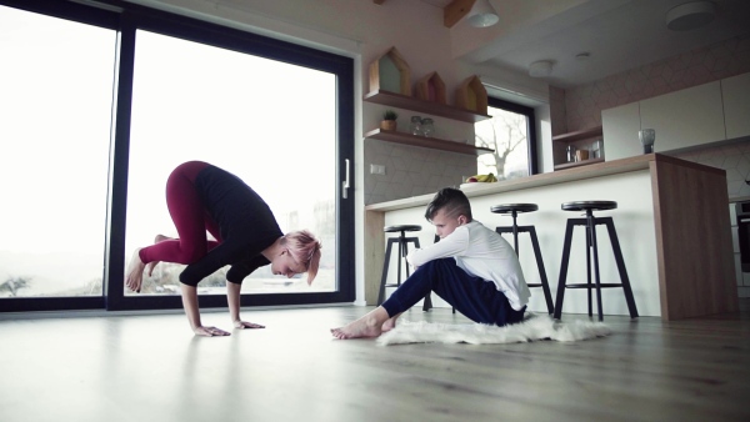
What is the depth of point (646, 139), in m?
3.092
